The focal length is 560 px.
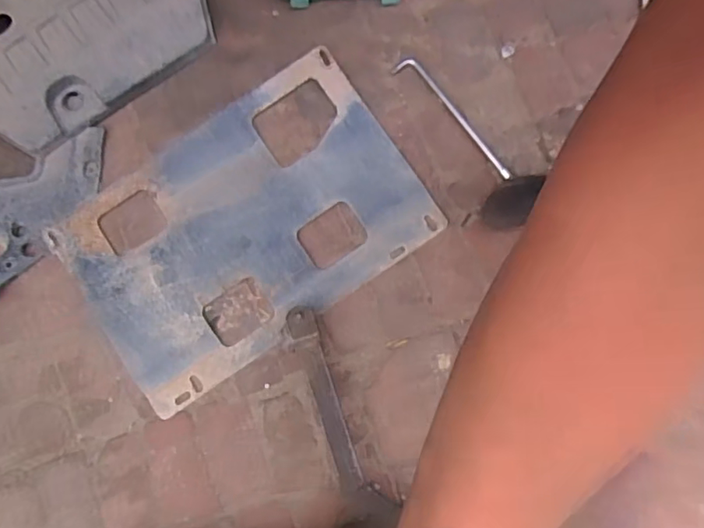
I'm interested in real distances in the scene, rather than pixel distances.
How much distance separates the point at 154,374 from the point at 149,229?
0.30m

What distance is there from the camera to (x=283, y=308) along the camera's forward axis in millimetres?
1202

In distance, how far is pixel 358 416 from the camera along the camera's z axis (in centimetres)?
120.0

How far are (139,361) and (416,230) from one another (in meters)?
0.65

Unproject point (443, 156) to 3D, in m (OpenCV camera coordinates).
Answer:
(0.198, -0.232, 1.220)

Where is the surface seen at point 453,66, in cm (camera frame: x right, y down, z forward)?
(22.0, -42.7, 122.0)

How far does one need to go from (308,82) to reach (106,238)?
21.33 inches

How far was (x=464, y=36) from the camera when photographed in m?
1.21

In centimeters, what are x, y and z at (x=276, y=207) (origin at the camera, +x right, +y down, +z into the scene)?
(-16.2, -12.0, 119.9)

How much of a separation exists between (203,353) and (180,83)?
578 millimetres

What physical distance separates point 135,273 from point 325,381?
461mm

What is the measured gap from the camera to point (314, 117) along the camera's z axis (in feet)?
4.03

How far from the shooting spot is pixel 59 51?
44.90 inches

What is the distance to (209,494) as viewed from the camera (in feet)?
3.85

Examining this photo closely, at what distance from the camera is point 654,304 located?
8.27 inches

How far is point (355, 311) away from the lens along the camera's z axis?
3.964 feet

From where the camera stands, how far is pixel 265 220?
1.20m

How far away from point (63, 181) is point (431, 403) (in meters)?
0.90
